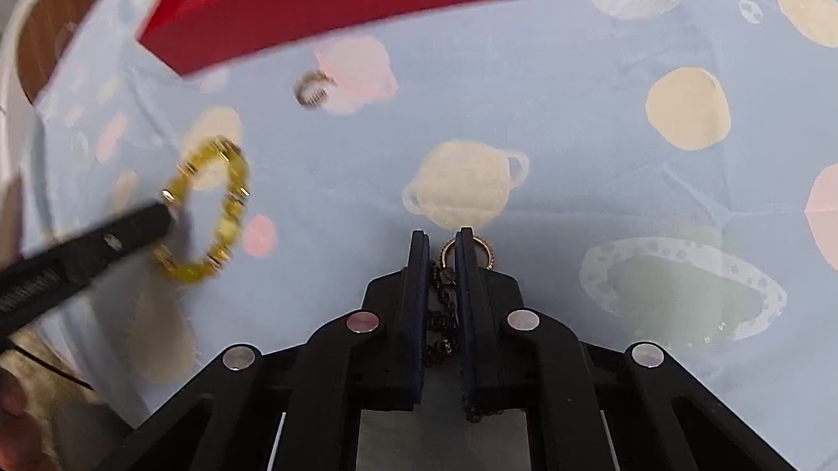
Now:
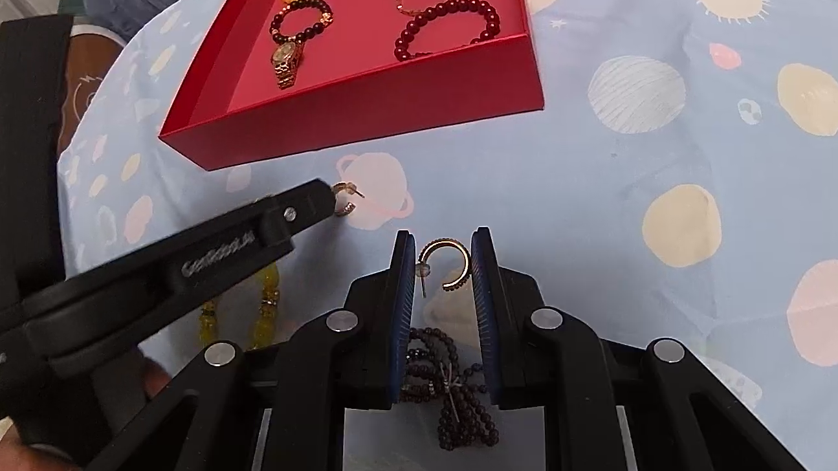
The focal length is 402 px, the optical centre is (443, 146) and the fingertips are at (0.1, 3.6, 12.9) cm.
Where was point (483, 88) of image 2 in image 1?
out of view
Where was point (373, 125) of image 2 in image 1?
[359, 8]
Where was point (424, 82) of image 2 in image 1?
out of view
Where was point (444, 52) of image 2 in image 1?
out of view
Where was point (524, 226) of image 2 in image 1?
[516, 99]
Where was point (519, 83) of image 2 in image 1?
out of view
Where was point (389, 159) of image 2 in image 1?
[372, 42]
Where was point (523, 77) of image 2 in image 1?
out of view
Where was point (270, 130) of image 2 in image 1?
[253, 19]
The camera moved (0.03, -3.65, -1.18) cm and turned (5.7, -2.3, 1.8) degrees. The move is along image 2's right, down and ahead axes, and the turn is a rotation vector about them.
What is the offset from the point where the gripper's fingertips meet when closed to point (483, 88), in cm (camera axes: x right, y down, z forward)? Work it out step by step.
Same point in image 1: out of view, so can't triangulate
Depth by eye ≈ 17.6 cm
Right of the camera = (x − centre x) × depth / focal length = (483 − 443) × 17.6 / 402 = 1.8 cm
Down from the camera = (y − centre y) × depth / focal length = (88 − 146) × 17.6 / 402 = -2.5 cm
Offset = (right, down, depth) − fingertips = (1.8, -2.5, 17.6) − (0.1, 3.6, 12.9) = (1.7, -6.1, 4.7) cm
Between the fingers? no
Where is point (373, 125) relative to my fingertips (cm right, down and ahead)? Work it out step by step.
Same point in image 1: (359, 8)
Lens distortion: too large to triangulate
Depth by eye ≈ 20.3 cm
Right of the camera = (x − centre x) × depth / focal length = (373 − 443) × 20.3 / 402 = -3.5 cm
Down from the camera = (y − centre y) × depth / focal length = (125 − 146) × 20.3 / 402 = -1.1 cm
Offset = (right, down, depth) − fingertips = (-3.5, -1.1, 20.3) − (0.1, 3.6, 12.9) = (-3.6, -4.7, 7.4) cm
Between the fingers? no
